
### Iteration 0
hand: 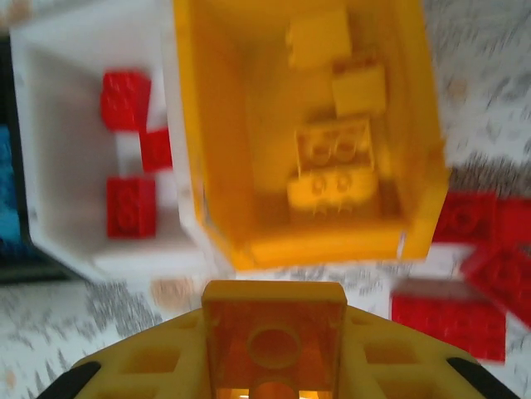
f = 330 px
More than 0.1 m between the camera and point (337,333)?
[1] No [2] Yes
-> 1
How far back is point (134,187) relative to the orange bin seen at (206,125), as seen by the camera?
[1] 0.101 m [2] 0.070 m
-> 2
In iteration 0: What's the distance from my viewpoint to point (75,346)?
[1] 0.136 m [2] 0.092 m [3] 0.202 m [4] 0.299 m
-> 4

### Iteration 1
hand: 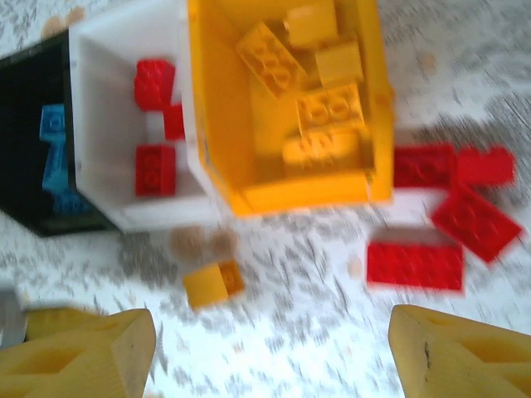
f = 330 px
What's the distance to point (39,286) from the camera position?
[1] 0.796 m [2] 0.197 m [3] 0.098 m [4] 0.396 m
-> 4
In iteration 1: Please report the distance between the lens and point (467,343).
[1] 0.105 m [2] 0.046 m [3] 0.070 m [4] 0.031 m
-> 3
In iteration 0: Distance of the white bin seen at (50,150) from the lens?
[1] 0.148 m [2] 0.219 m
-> 2

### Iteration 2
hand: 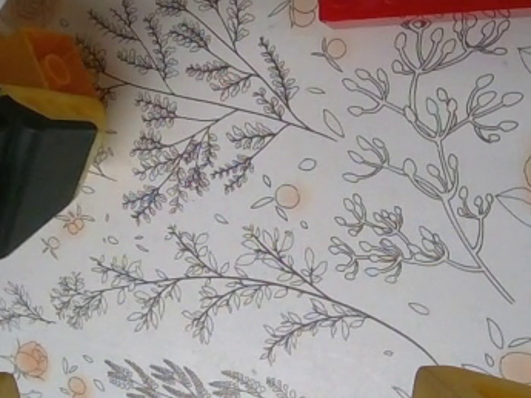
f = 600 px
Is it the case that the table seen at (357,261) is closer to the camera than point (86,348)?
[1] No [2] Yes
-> 2

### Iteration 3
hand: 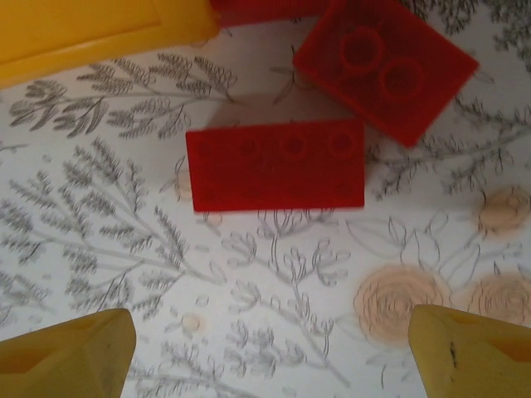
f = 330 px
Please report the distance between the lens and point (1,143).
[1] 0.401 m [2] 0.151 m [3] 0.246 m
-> 2
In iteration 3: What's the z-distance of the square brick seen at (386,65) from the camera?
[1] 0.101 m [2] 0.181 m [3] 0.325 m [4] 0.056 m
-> 1
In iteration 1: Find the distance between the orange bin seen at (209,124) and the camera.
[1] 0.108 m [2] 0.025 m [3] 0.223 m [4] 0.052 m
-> 3
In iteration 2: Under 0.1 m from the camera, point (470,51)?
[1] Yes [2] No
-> 2
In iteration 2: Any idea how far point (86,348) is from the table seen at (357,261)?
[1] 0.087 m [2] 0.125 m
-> 2
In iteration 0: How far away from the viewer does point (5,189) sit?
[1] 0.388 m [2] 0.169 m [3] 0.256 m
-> 3
